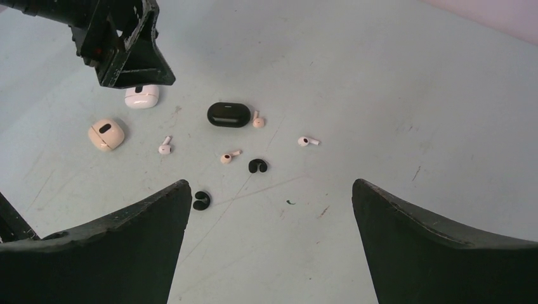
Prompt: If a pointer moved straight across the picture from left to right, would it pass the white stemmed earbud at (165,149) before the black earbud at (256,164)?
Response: Yes.

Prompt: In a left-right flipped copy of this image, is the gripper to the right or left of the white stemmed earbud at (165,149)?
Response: Left.

